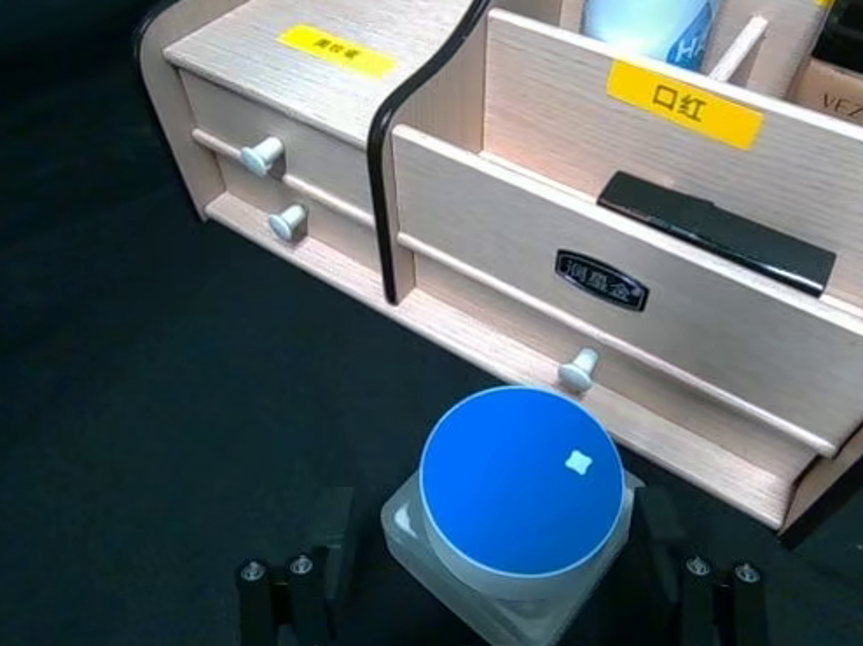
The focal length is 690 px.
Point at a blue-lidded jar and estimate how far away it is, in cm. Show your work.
Position in the image: (519, 481)
Edge pixels: (446, 604), (583, 408)
Size in the image = √((583 - 446)² + (604 - 408)²) = 239 px
True size ≈ 6.8 cm
Distance from the camera = focal length × true size / size in the image = 690 × 6.8 / 239 = 19.6 cm
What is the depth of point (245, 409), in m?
0.252
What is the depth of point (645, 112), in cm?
22.5
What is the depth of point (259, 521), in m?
0.225
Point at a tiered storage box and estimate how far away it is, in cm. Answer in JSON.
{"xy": [676, 330], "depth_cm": 20.2}
